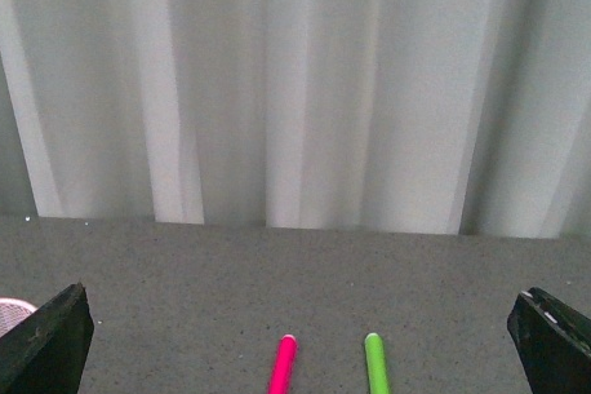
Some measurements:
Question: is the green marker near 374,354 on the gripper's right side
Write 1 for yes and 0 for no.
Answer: 1

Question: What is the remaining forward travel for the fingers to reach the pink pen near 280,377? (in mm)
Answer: ~214 mm

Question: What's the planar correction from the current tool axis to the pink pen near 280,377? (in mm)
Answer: right by 16 mm, down by 280 mm

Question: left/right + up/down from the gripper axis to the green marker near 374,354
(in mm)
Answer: right by 100 mm, down by 282 mm

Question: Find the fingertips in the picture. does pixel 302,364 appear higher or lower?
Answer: lower

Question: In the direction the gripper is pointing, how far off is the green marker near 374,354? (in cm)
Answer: ~24.0 cm

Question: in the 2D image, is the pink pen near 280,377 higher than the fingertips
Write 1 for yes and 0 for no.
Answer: 0

